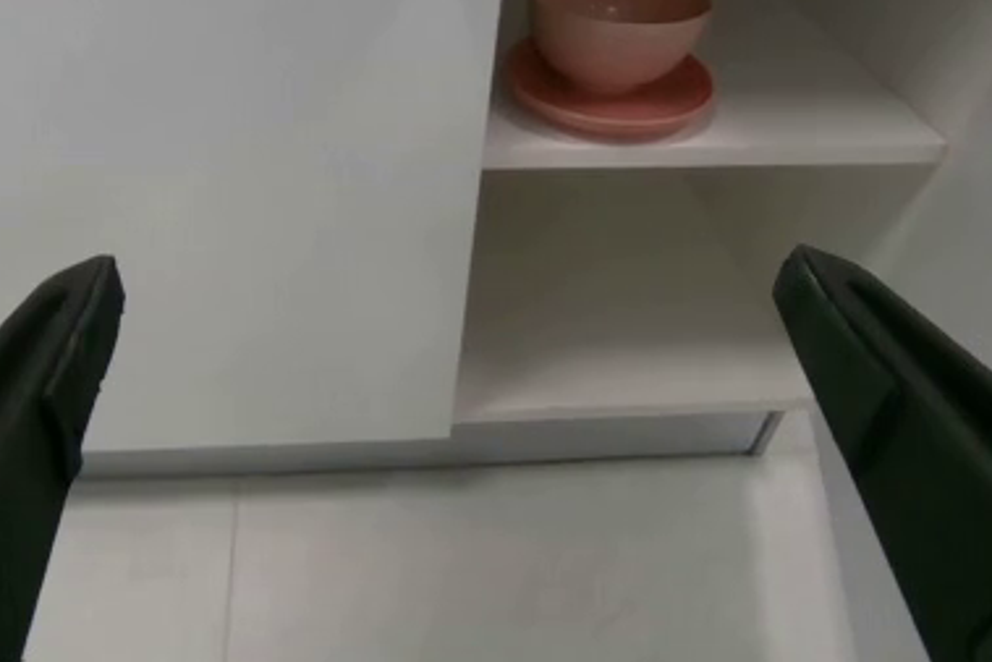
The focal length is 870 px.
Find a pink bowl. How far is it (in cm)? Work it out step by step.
Position in the image: (598, 37)
Endpoints: (532, 28), (702, 28)
Size in the image = 702 - 532 = 170 px
Actual size: about 12.8 cm
Distance from the camera = focal length * actual size / size in the image = 870 * 12.8 / 170 = 65.5 cm
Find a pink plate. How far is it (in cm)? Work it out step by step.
Position in the image: (645, 113)
Endpoints: (509, 84), (709, 103)
Size in the image = sqrt((709 - 509)^2 + (103 - 84)^2) = 201 px
Actual size: about 15.7 cm
Distance from the camera = focal length * actual size / size in the image = 870 * 15.7 / 201 = 68.0 cm
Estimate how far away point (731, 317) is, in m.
0.924
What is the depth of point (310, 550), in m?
0.847
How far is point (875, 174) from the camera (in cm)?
75.5
